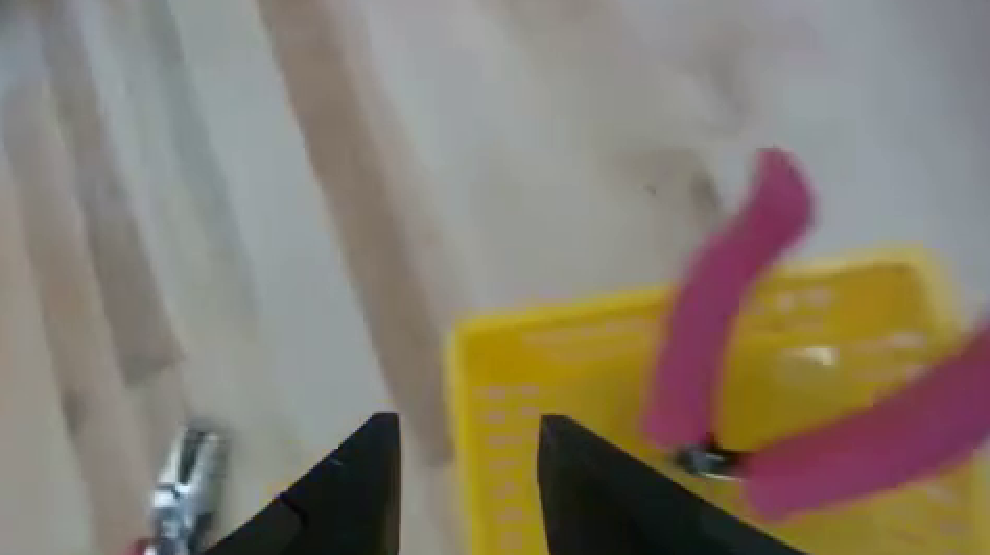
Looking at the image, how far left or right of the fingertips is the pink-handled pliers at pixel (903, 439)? Right by 8.9 centimetres
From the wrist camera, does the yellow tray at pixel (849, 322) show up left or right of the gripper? Right
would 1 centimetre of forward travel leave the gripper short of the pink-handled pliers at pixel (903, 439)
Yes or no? Yes
